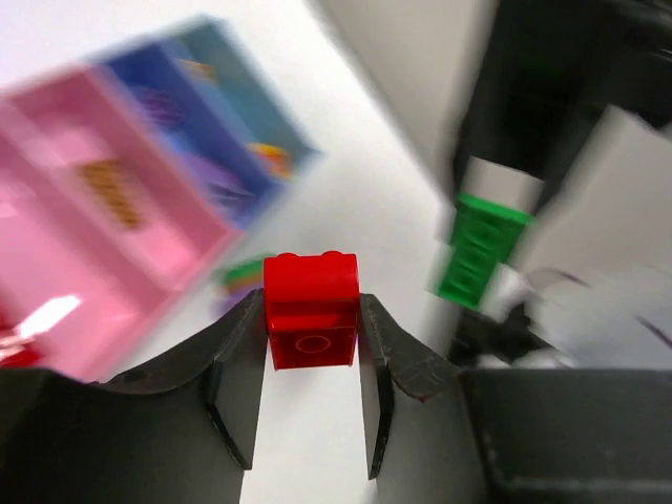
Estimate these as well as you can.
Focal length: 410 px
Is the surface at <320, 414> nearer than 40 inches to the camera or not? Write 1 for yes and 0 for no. 1
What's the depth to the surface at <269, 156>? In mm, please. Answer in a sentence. The surface at <269, 156> appears at a camera distance of 436 millimeters.
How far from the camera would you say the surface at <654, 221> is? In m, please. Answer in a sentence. The surface at <654, 221> lies at roughly 0.706 meters from the camera.
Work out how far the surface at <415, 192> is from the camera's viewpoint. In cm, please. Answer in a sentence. The surface at <415, 192> appears at a camera distance of 67.9 centimeters.
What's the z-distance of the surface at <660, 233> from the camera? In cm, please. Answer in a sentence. Measured from the camera, the surface at <660, 233> is 71.4 centimeters away.
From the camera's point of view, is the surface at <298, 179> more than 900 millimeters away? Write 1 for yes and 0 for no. 0
